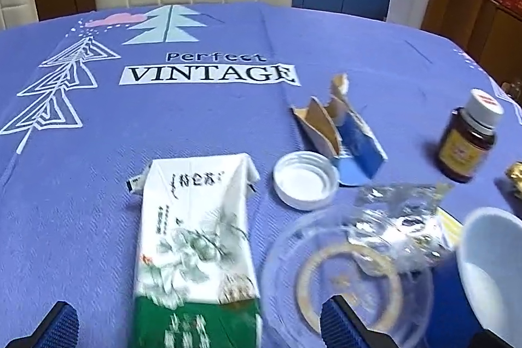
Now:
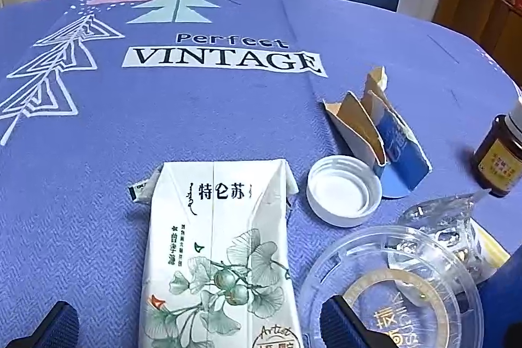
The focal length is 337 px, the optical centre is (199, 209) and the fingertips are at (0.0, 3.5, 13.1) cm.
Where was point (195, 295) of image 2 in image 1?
[175, 254]
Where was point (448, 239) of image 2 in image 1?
[411, 225]
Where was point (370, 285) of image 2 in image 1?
[329, 256]
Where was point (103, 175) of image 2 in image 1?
[105, 175]
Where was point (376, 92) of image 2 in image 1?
[338, 96]
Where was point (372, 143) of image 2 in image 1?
[331, 140]
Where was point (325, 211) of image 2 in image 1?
[289, 197]
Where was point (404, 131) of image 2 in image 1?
[362, 128]
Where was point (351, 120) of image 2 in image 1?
[314, 121]
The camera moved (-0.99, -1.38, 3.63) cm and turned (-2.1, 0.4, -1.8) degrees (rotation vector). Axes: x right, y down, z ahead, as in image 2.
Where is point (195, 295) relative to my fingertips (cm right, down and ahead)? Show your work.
Match in image 1: (175, 254)
Lens distortion: small
Corrected for the turn = (175, 254) rotated by (2.1, -0.4, 1.8) degrees = (172, 241)
Shift in y = 241 − 295 = -54 px
Pixels from centre = 241 − 209 = 32 px
Depth = (focal length × move down − pixels from centre × move ahead) / shift = (337 × (-1.38) − 32 × 3.63) / (-54) = (-465.06 − 116.16) / (-54) = -581.22 / (-54) = 10.8 cm
Right of the camera = (x − centre x) × depth / focal length = (195 − 199) × 10.8 / 337 = -0.1 cm
Down from the camera = (y − centre y) × depth / focal length = (295 − 209) × 10.8 / 337 = 2.8 cm
From the fingertips = (right, down, depth) − fingertips = (-0.1, 2.8, 10.8) − (0.0, 3.5, 13.1) = (-0.1, -0.7, -2.3) cm
Between the fingers? maybe
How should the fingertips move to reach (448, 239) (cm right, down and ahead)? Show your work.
Match in image 1: (411, 225)
Lens distortion: too large to triangulate
Depth ≈ 13.8 cm
Right of the camera ≈ 12.8 cm
Down from the camera ≈ 1.5 cm
From the fingertips = (right, down, depth) − fingertips = (12.8, 1.5, 13.8) − (0.0, 3.5, 13.1) = (12.8, -2.0, 0.7) cm
Between the fingers? no
